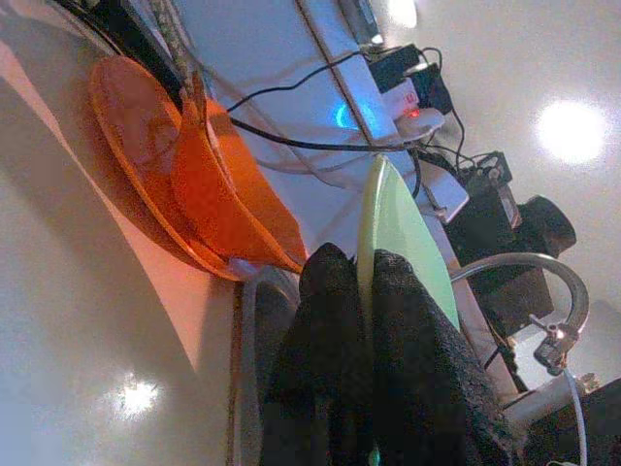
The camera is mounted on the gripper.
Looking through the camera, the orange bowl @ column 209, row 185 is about 0.255 m away.
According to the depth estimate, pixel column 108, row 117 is 0.231 m from the camera.
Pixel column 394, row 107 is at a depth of 0.528 m.
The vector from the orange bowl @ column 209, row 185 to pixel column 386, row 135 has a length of 0.329 m.
